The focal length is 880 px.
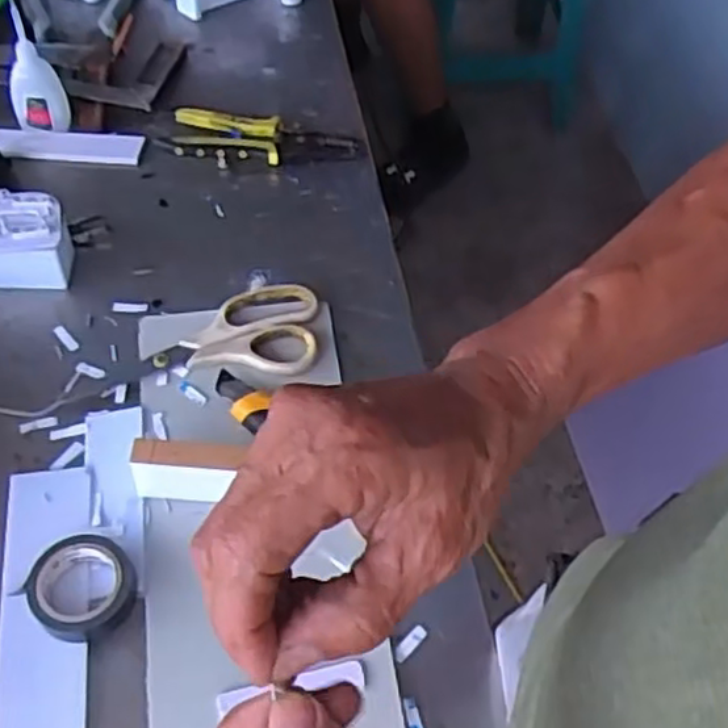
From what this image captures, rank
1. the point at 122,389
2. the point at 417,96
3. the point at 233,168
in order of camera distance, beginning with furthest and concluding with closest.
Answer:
1. the point at 417,96
2. the point at 233,168
3. the point at 122,389

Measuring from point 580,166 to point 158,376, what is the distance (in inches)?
59.69

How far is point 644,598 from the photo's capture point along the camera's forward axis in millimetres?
298

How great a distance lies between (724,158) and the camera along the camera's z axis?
1.215ft

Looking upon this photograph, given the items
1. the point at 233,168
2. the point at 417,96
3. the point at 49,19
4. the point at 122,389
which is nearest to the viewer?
the point at 122,389

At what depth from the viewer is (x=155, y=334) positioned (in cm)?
63.9

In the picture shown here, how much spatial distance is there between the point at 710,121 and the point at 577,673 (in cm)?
186.3

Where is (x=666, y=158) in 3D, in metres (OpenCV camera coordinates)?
(0.653, -0.443, 1.939)

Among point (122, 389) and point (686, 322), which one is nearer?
point (686, 322)

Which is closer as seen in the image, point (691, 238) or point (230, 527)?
point (230, 527)

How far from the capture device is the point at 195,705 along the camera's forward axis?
49.0cm

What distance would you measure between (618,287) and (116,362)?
0.402 metres

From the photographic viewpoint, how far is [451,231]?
1.783m

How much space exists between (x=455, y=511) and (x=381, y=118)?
157.8cm

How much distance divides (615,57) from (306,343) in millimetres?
1524

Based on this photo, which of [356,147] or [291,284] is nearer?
[291,284]

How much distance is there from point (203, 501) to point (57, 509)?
91 mm

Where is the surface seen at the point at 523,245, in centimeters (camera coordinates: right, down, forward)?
(32.8, -24.5, 184.0)

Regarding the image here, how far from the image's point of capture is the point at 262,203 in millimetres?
734

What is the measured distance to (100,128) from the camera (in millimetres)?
764

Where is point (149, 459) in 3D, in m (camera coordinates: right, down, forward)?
(-0.129, 0.057, 0.527)

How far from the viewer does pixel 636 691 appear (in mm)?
283

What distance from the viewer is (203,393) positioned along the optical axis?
60.4 cm
